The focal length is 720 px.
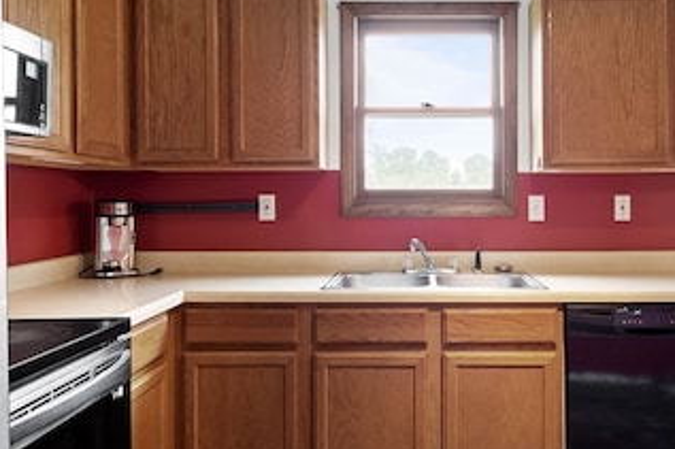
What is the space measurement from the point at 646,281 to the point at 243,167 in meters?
1.65

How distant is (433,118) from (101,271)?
5.05 ft

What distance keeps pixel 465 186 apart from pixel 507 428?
1.14 m

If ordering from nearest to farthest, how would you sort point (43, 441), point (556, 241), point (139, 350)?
1. point (43, 441)
2. point (139, 350)
3. point (556, 241)

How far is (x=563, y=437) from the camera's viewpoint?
8.06ft

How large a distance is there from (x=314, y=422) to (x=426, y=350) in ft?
1.54

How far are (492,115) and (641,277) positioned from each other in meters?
0.96

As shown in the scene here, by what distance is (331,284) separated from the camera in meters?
2.83

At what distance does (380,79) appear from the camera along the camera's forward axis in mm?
3247

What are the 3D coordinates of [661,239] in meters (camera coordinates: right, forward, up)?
(1.44, 3.03, -0.07)

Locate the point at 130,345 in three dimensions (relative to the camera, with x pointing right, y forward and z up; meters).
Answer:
(-0.58, 2.22, -0.35)

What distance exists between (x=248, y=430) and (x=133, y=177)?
131 centimetres

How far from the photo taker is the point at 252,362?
103 inches

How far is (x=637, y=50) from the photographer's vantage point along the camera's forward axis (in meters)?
2.65

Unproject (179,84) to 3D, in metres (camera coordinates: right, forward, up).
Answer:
(-0.60, 2.95, 0.56)

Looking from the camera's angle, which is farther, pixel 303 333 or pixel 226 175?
pixel 226 175

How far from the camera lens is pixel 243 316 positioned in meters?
2.63

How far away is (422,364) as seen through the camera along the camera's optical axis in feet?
8.31

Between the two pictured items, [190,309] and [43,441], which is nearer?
[43,441]

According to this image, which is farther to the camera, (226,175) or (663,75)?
(226,175)

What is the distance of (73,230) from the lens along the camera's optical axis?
10.5 feet

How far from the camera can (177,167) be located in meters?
2.99

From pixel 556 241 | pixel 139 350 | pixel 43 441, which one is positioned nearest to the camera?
pixel 43 441
